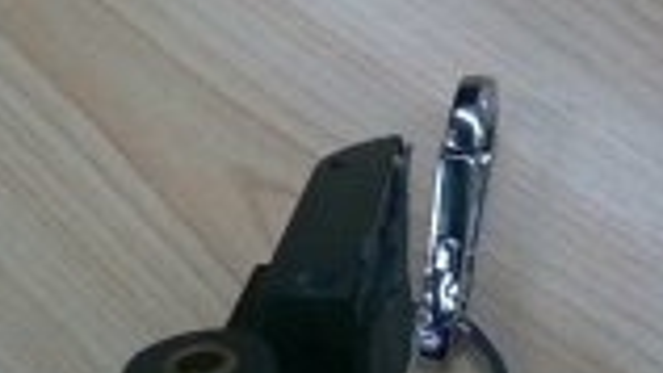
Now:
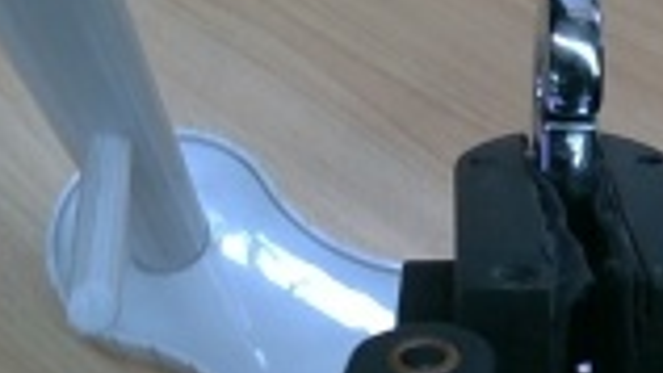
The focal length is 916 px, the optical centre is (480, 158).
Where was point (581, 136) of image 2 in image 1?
on the gripper
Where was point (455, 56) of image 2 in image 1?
out of view
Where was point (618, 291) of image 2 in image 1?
on the gripper
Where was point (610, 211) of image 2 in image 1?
on the gripper
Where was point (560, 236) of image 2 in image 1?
on the gripper
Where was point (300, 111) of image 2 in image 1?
out of view
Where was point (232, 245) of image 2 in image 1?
out of view
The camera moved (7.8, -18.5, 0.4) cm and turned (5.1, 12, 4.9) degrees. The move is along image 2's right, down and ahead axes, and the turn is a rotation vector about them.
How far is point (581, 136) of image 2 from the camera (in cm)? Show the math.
Match in image 1: it moves with the camera, so can't triangulate
Depth ≈ 10.7 cm
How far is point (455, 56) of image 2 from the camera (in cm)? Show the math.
Match in image 1: out of view, so can't triangulate
Depth ≈ 27.8 cm
